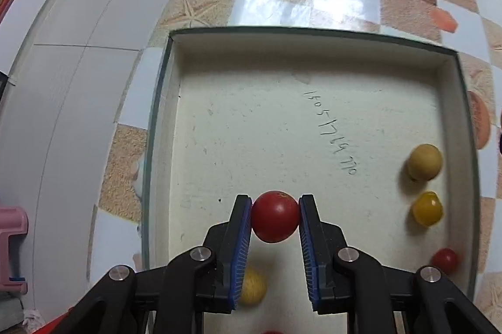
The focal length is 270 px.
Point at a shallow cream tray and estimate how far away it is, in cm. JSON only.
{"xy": [273, 80], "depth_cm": 18.5}
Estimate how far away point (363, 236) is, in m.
0.161
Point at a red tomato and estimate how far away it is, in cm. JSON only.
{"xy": [275, 216], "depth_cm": 10.9}
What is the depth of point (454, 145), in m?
0.170
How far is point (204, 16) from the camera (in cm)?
20.1
